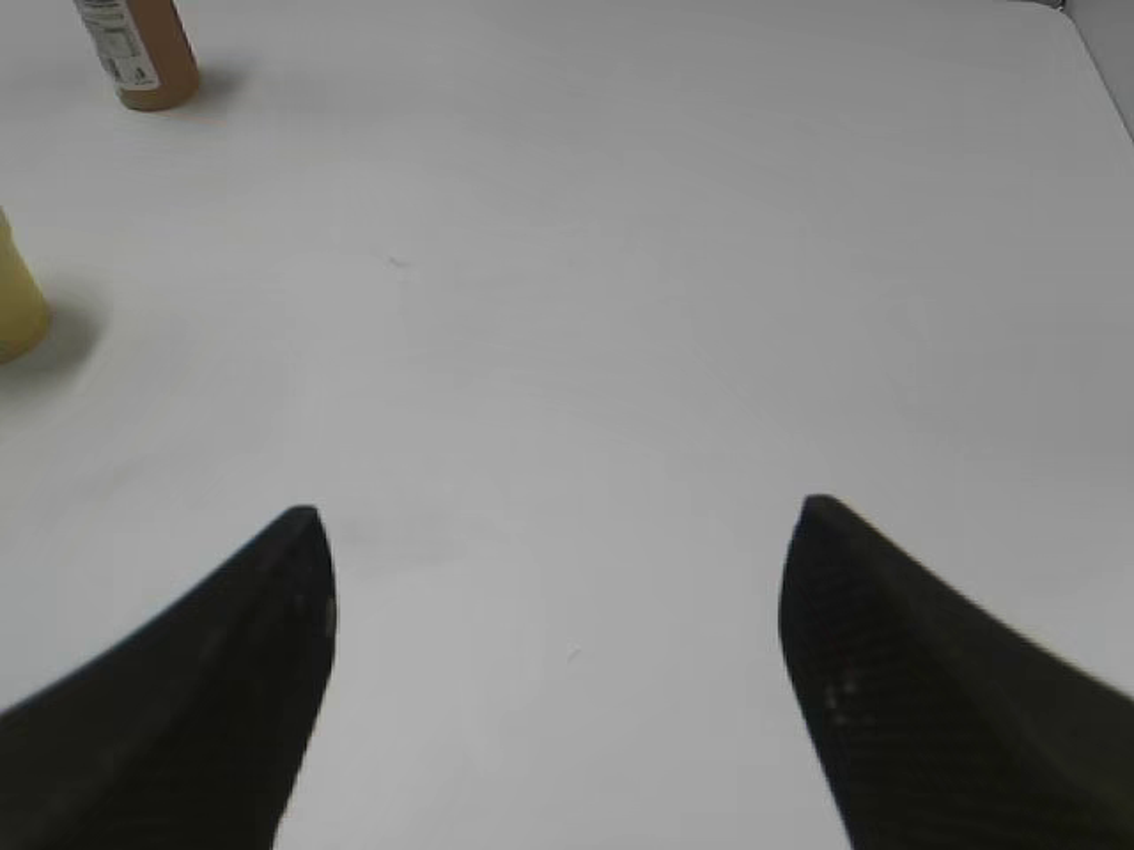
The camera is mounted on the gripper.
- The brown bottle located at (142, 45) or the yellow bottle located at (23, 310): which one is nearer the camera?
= yellow bottle
